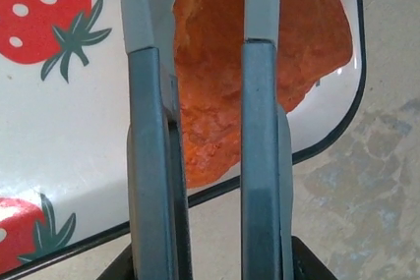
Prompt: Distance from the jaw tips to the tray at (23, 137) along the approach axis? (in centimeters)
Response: 8 cm.

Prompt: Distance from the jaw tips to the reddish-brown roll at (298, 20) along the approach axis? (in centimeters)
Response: 8 cm.

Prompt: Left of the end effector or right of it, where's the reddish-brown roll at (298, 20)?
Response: Right.

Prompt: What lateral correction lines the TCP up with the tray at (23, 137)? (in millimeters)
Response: Left: 88 mm.

